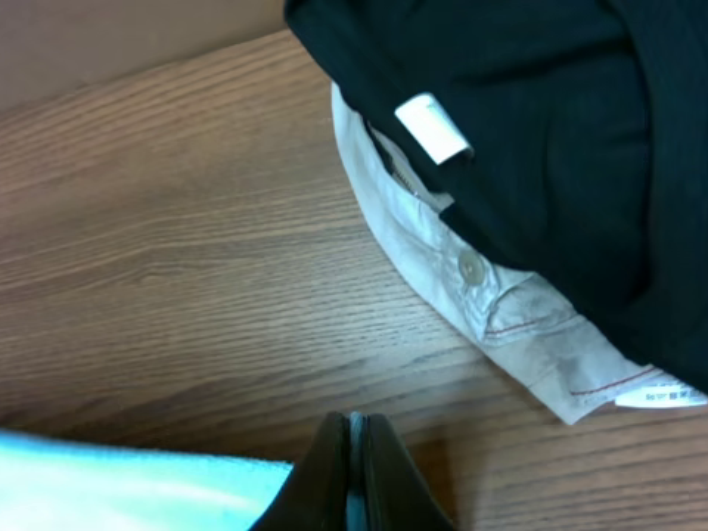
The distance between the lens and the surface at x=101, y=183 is 377mm.
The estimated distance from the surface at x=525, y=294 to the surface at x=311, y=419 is 165mm.
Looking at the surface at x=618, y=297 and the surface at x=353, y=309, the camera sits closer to the surface at x=618, y=297.
